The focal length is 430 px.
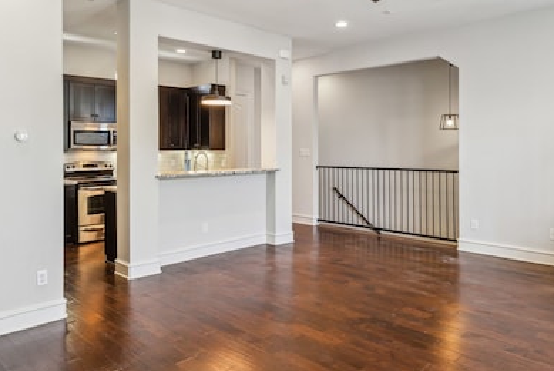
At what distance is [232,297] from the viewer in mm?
4208

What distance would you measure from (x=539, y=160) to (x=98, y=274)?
17.5ft

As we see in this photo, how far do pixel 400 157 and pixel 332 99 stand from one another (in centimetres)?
195

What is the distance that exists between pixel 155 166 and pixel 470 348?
11.6 ft

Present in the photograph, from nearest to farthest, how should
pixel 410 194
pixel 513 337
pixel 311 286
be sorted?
pixel 513 337 → pixel 311 286 → pixel 410 194

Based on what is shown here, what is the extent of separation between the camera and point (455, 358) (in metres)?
2.95

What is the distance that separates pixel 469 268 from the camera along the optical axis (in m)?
5.08

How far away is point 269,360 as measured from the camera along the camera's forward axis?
2.98 meters

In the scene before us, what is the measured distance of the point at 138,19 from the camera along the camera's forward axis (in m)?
4.64

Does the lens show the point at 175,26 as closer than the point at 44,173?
No

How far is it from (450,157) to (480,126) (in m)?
1.81

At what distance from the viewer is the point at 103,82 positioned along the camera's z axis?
6935 millimetres

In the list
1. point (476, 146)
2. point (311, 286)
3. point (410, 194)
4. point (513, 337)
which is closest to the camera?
point (513, 337)

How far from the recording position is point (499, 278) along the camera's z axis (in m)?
4.68

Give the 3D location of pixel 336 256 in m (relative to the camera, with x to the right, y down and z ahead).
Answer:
(0.79, 0.91, 5.75)

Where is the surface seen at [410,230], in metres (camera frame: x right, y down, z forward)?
(2.45, 0.80, 7.93)

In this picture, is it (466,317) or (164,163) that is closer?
(466,317)

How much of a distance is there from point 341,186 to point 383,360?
229 inches

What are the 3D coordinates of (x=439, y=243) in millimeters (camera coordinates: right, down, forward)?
(2438, 850, 6522)

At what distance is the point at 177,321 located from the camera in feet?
12.0

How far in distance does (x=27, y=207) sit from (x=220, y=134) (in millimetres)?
4644

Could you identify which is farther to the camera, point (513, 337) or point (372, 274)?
point (372, 274)

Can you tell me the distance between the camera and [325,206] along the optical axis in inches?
347
